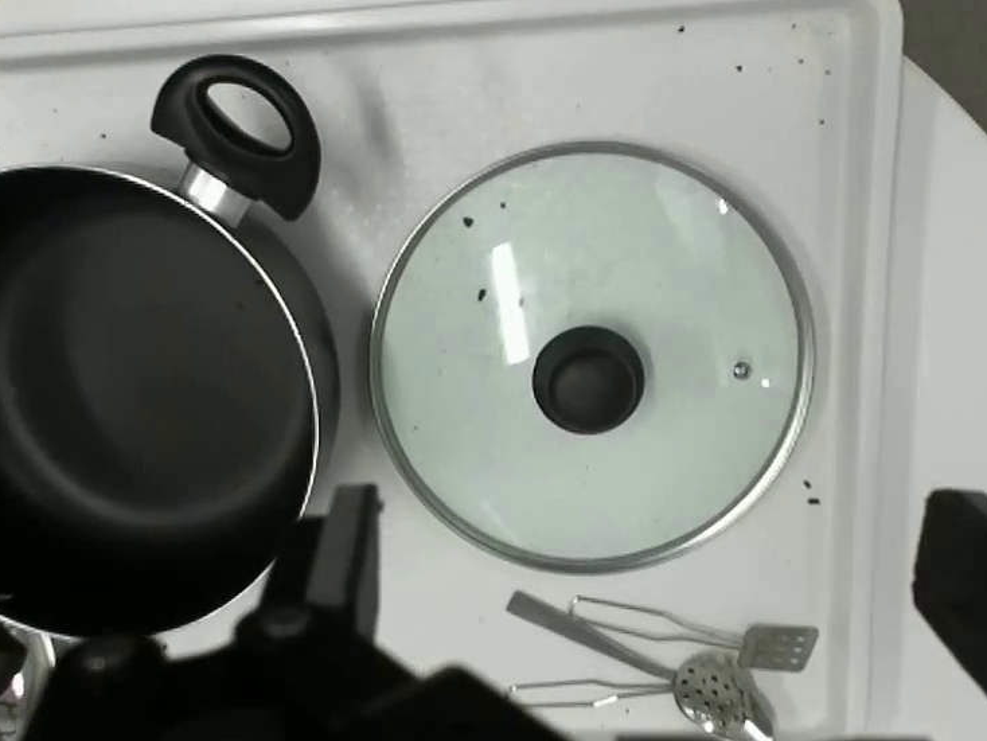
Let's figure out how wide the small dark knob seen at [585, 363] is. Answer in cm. 5.6 centimetres.
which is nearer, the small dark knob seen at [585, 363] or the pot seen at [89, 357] The small dark knob.
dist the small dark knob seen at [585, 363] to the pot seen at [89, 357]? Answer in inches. 11.8 inches.
